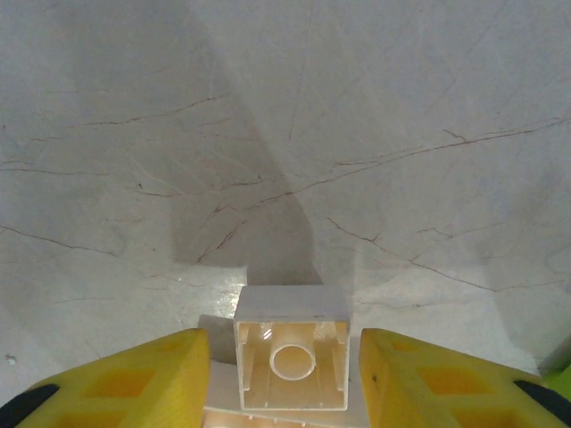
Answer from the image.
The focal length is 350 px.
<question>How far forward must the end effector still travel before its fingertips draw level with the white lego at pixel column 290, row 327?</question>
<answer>0.008 m</answer>
